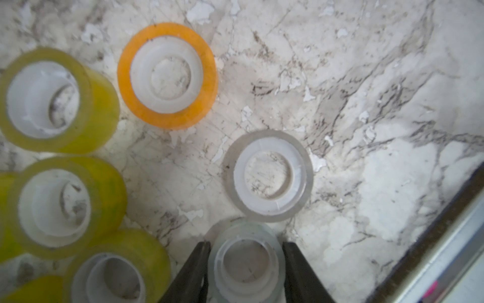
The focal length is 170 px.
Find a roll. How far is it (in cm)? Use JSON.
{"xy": [68, 199], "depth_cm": 9.2}
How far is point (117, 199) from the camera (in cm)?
9.1
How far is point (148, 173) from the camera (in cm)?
9.7
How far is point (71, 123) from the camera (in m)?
0.081
